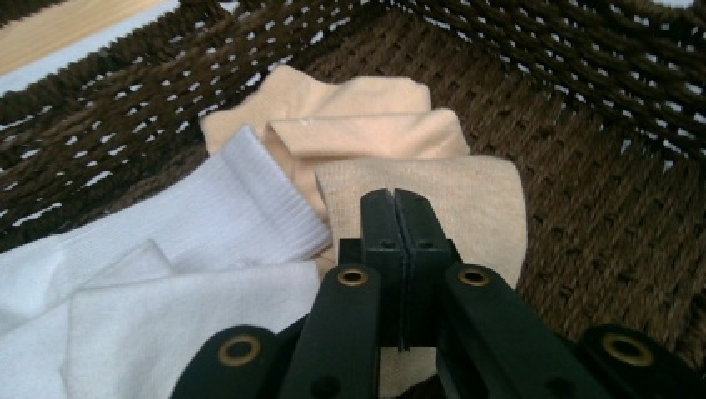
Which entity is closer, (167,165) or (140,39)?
(140,39)

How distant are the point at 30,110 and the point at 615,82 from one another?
0.885 feet

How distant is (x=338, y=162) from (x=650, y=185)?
17.2cm

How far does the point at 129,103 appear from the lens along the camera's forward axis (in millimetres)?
159

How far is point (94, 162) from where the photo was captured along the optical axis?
0.550 ft

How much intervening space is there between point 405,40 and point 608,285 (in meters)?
0.184

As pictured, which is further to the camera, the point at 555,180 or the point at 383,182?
the point at 555,180

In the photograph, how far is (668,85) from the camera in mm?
177

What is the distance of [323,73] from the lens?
222mm

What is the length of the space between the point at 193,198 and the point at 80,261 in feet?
0.170

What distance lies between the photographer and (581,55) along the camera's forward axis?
7.66 inches

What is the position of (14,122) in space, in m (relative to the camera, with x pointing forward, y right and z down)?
(0.134, -0.126, -0.029)

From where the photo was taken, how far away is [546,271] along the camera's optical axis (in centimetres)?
16.8

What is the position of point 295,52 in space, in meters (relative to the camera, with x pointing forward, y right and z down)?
(0.220, -0.035, -0.090)

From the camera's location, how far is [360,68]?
0.226m

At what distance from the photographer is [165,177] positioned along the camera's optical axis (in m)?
0.182

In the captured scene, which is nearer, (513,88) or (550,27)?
(550,27)

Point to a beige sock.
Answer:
[433, 200]
